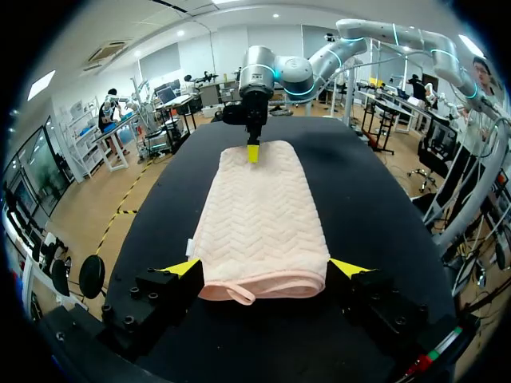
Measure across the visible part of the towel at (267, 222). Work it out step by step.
Real size ≈ 20.5 cm
Opposite edges: (195, 234), (317, 215)
Size in the image = √((317 − 195)² + (234 − 215)²) = 123 px
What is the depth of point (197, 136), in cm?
60.6
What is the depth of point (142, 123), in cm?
190.4
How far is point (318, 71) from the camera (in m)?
0.36
